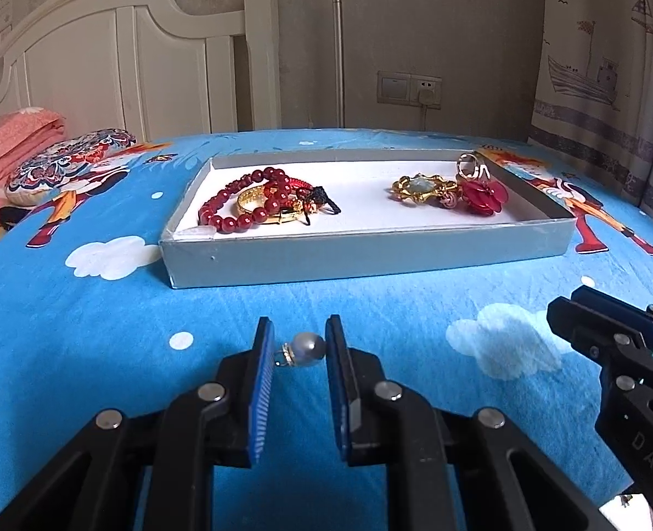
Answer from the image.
1. If I'm looking through this camera, how far away is the point at (358, 67)? Use a full sentence.
The point at (358, 67) appears at a camera distance of 79.2 cm.
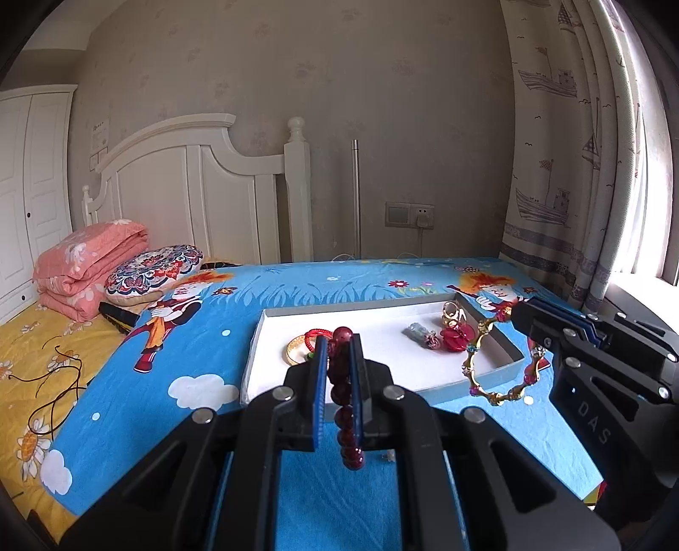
2. If I'm looking through this camera, how far away is the point at (343, 471)? Use a full sentence.
The point at (343, 471) appears at a camera distance of 16.8 cm.
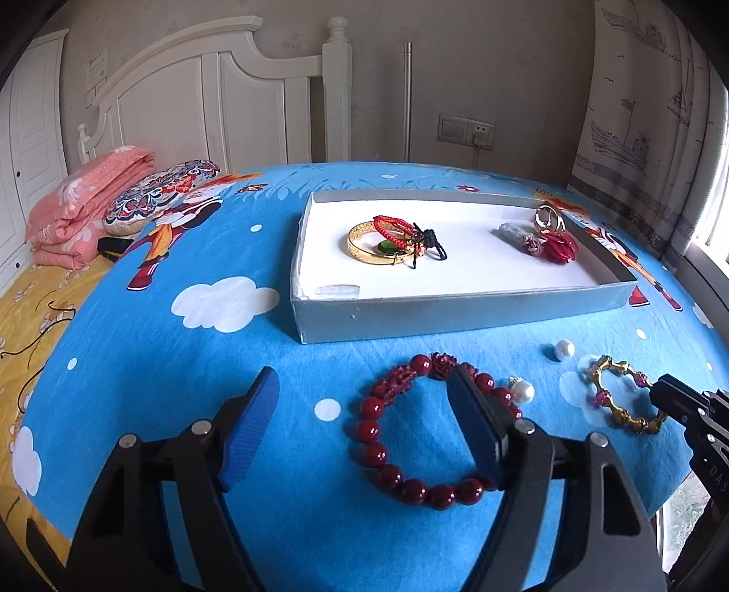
3. If I'm looking through this camera, how far away is the point at (461, 342)? Use a full sentence.
The point at (461, 342) appears at a camera distance of 16.3 cm.
